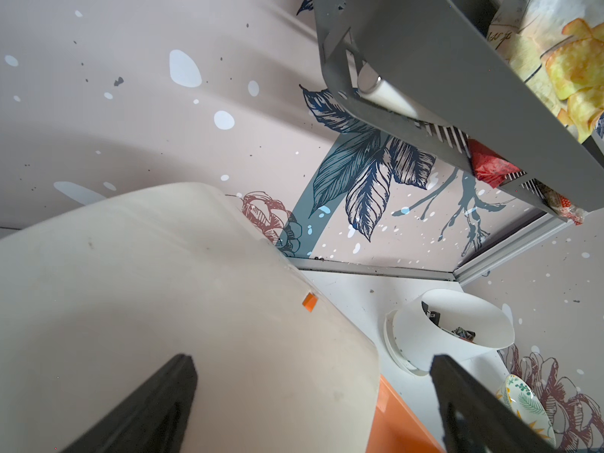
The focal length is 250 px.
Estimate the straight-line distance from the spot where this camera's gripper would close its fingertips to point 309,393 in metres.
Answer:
0.030

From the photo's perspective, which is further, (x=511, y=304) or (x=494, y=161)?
(x=511, y=304)

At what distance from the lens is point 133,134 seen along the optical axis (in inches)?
11.59

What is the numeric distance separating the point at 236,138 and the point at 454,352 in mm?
444

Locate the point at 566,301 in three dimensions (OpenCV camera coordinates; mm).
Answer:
(656, 174, 603)

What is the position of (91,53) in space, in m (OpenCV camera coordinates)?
(-0.188, -0.145, 0.232)

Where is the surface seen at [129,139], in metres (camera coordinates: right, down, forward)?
(-0.195, -0.093, 0.297)

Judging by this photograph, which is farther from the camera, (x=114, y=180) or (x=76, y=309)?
(x=114, y=180)

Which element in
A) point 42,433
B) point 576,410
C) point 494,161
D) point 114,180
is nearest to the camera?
point 42,433

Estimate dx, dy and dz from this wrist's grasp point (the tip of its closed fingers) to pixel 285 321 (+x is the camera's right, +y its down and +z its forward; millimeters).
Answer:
(-13, -2, 37)

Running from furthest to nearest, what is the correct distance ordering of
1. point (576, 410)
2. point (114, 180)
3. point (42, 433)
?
point (576, 410) → point (114, 180) → point (42, 433)

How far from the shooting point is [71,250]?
109 mm

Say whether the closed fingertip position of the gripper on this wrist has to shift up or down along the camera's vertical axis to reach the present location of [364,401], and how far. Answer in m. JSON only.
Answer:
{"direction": "down", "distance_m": 0.033}

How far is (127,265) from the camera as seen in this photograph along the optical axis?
0.374 ft

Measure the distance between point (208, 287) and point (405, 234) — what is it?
57.5 centimetres

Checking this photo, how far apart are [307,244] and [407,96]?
41.1 centimetres

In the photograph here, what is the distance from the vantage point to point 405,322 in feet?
1.498

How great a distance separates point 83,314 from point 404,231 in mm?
607

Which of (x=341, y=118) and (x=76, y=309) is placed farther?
(x=341, y=118)

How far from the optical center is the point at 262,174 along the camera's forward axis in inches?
14.96

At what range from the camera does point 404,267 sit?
27.81 inches

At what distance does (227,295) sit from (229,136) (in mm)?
248

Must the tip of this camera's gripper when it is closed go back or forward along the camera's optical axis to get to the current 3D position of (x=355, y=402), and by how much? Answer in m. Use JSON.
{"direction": "forward", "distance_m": 0.028}

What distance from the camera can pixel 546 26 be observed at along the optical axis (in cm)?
17.0

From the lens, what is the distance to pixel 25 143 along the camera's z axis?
10.80 inches

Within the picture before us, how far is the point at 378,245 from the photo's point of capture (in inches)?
24.17

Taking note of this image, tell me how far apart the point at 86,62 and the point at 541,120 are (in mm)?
362
